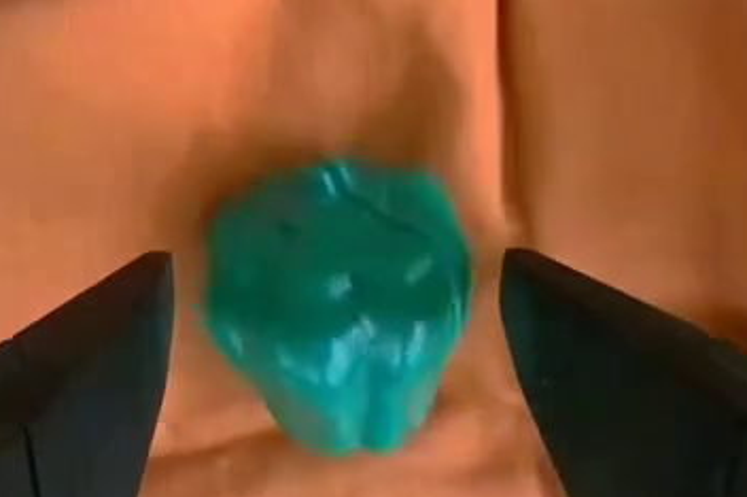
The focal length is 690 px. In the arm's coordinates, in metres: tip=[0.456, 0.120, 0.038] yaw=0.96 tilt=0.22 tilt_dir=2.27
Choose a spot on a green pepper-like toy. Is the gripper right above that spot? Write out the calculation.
Green pepper-like toy: pixel (336, 298)
Going straight down, the gripper lands at: (349, 276)
Offset right in the picture ≈ -0.002 m
Offset up in the picture ≈ -0.003 m
Picture right, in the arm's axes = (cos(yaw), sin(yaw)) = (cos(0.96), sin(0.96)) = (0.574, 0.819)
Picture up, in the arm's axes = (-sin(yaw), cos(yaw)) = (-0.819, 0.574)
Move = offset right × picture right + offset up × picture up = -0.002 × (0.574, 0.819) + (-0.003) × (-0.819, 0.574) = (0.001, -0.003) m
New position = tip + move = (0.456, 0.120) + (0.001, -0.003) = (0.457, 0.117) m
Distance to move = √(0.001² + (-0.003)²) = 0.003 m
Lined up (within 0.02 m)? 0.003 < 0.02, so yes
